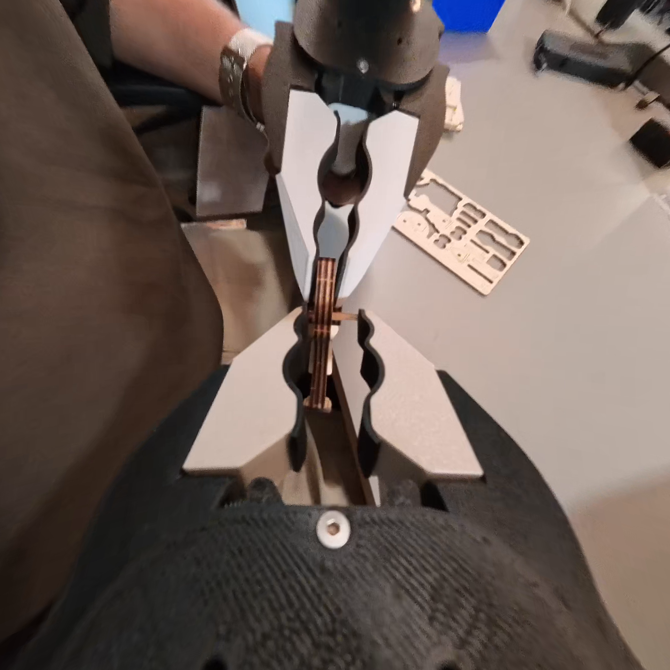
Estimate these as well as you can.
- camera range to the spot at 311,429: 0.247 m
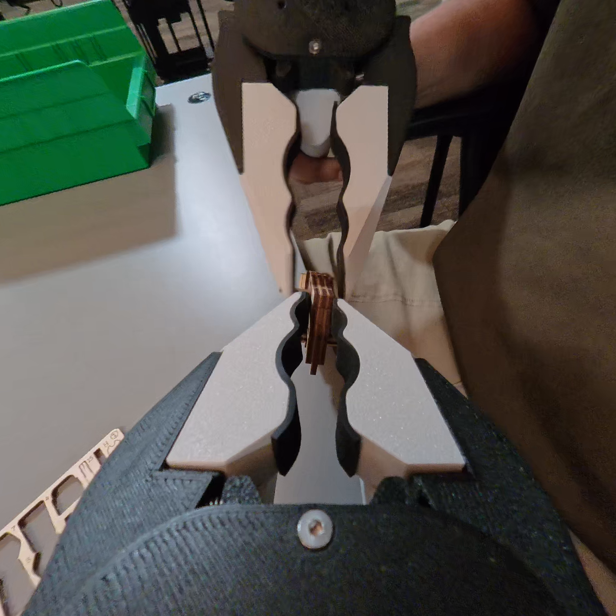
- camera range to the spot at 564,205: 0.188 m
